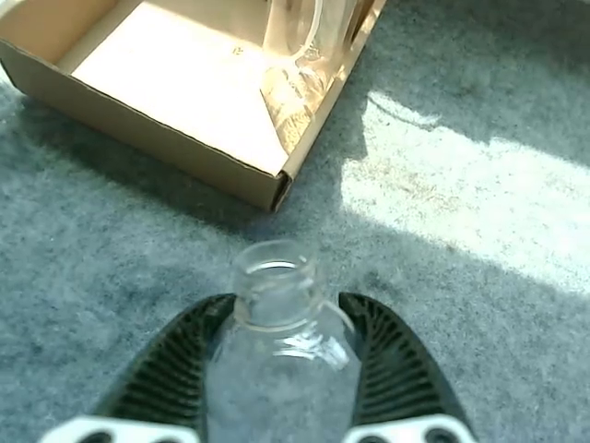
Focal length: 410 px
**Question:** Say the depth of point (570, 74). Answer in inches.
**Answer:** That's 12.7 in.

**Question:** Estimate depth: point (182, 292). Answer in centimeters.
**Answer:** Around 19.4 cm.

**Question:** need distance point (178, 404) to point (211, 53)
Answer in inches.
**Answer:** Best guess: 8.8 in.

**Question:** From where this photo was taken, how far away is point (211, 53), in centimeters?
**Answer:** Roughly 25.6 cm.

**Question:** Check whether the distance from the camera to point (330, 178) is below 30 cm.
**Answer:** Yep.

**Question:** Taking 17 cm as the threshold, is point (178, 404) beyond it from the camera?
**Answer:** Nope.

